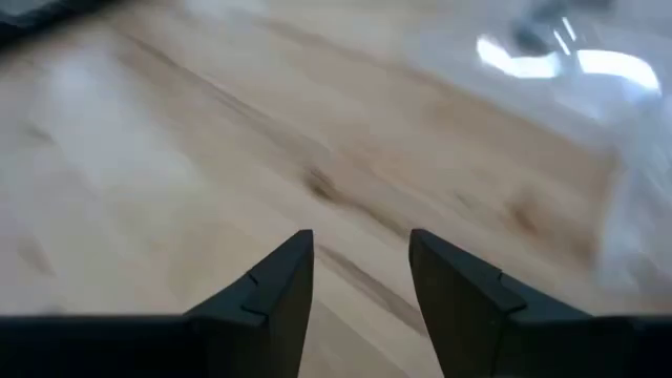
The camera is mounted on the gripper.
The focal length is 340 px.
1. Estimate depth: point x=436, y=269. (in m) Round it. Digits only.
0.09
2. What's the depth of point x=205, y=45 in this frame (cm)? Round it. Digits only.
36
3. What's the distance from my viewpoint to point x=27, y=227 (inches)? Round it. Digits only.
9
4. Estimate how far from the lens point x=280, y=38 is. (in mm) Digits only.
346
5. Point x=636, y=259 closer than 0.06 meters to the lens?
no
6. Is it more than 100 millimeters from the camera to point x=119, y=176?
yes
